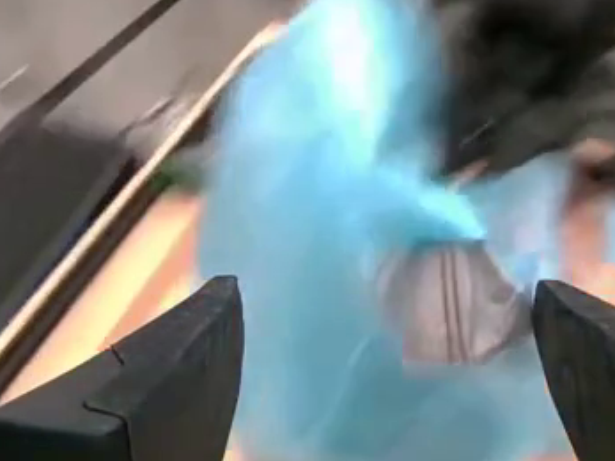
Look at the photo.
How far is pixel x=137, y=4 from where the picture was taken? Measure in cm. Reply in plain English. Pixel x=137, y=4 lies at roughly 245.5 cm from the camera.
In this picture, how far from the camera is pixel x=116, y=114? Measure in cm. Reply in plain English. The distance between the lens and pixel x=116, y=114 is 199.7 cm.
camera to pixel x=75, y=346 distance pls
Measure in cm. Reply in plain English. The camera's distance to pixel x=75, y=346 comes out to 60.1 cm.
hey which is further back, pixel x=103, y=156 or pixel x=516, y=148
Reply in plain English. Of the two, pixel x=103, y=156 and pixel x=516, y=148, the farther is pixel x=103, y=156.
Please report the distance between the lens and pixel x=38, y=242. Measure in cm. Reply in plain English. The depth of pixel x=38, y=242 is 91.9 cm.
